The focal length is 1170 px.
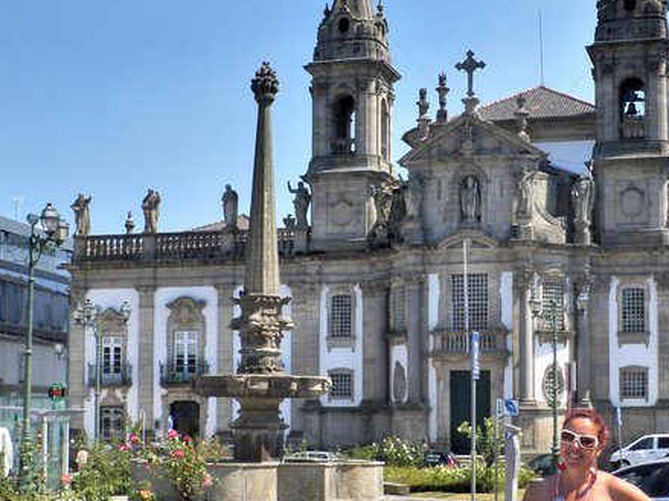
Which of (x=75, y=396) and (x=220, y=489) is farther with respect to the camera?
(x=75, y=396)

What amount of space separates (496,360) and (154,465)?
27304mm

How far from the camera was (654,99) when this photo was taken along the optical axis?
46349 mm

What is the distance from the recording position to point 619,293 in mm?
45528

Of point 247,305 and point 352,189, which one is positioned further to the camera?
point 352,189

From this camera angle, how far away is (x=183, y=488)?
1808cm

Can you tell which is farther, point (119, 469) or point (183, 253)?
point (183, 253)

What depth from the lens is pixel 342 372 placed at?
48269 millimetres

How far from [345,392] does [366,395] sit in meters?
0.95

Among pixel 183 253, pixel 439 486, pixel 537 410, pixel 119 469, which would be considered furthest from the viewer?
pixel 183 253

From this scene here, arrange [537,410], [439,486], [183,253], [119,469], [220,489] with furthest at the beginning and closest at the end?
[183,253] > [537,410] > [439,486] > [220,489] > [119,469]

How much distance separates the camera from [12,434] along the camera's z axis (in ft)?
91.3

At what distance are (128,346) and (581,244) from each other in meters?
19.9

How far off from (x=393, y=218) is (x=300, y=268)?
4.46 meters

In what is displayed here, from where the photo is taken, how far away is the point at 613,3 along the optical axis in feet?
156

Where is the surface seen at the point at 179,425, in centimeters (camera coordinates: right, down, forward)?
(-660, 745, 4969)

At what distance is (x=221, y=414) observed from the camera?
49306 millimetres

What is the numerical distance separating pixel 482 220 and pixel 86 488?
33680 mm

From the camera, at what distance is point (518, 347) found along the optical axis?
4437 centimetres

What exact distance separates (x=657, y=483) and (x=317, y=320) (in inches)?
1407

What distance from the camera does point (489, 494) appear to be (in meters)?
28.2

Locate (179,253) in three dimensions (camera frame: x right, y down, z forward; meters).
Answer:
(-6.77, 0.15, 51.55)

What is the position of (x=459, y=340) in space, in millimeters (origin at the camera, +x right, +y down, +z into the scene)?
(4831, 3471, 44858)
